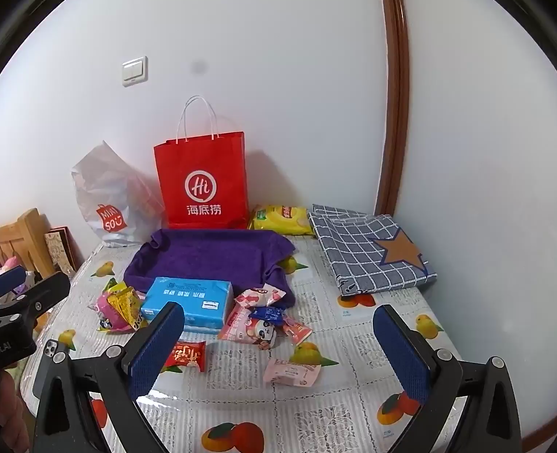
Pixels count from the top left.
> Camera-to-point (286, 157) range (cm)? Roughly is fine.
about 65 cm
> What distance is point (337, 209) from the camera at (cm)? Roughly is fine.
about 71 cm
> Distance, point (360, 289) to point (325, 349) (cm)? Roughly is fine.
about 14 cm
> In this image, is point (325, 349) over 50 cm away from the camera? Yes or no?
no
> Tell me the distance between the camera and point (289, 419). Answer in cm. Roughly is fine.
about 22 cm
> Work out how far point (280, 171) is from the camera's viewpoint. Answer in cm. Roughly is fine.
about 67 cm
